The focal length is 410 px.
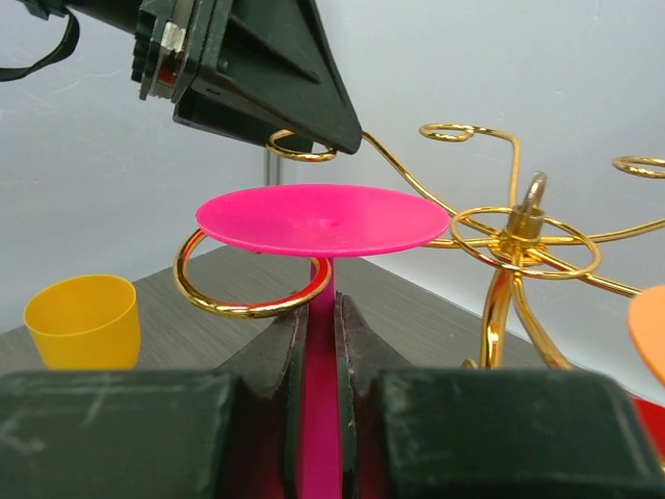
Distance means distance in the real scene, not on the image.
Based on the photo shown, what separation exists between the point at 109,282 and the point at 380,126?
1.576 ft

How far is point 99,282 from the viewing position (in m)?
0.37

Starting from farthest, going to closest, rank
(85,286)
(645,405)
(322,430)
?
(85,286), (645,405), (322,430)

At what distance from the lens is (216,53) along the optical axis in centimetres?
14.3

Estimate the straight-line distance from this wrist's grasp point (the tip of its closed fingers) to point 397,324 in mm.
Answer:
479

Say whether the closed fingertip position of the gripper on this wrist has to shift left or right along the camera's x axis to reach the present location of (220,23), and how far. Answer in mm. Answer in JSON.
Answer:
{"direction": "left", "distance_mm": 35}

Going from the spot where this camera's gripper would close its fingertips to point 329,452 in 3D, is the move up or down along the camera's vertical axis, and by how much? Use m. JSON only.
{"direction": "down", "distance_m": 0.036}

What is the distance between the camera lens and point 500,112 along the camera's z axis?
0.55 m

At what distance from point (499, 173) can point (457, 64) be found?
161 millimetres

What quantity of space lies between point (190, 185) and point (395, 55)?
1.333 feet

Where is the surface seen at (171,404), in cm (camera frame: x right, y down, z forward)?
(-1.2, 1.2, 3.2)

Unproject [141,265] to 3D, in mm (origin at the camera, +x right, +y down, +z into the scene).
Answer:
(-325, 20, 713)

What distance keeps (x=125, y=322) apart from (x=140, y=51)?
24.4cm

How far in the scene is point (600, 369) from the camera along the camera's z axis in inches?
22.34

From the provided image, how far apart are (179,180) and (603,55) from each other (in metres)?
0.63

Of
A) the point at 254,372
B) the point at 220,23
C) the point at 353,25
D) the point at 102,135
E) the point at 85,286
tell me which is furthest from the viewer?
the point at 353,25

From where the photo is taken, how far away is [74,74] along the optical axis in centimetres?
53.0

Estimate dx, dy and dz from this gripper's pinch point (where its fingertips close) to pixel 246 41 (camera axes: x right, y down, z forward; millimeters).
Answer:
(-29, -100, 6)

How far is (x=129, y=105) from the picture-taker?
59.7 centimetres

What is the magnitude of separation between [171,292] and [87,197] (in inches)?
7.36

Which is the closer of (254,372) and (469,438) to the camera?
(469,438)

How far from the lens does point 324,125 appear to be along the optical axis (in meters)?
0.18

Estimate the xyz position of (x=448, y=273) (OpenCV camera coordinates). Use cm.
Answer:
(20.3, 3.3, 68.3)

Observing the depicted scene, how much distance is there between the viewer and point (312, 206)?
13.4cm

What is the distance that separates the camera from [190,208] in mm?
748

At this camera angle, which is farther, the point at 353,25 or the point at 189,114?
the point at 353,25

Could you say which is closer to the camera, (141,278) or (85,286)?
(85,286)
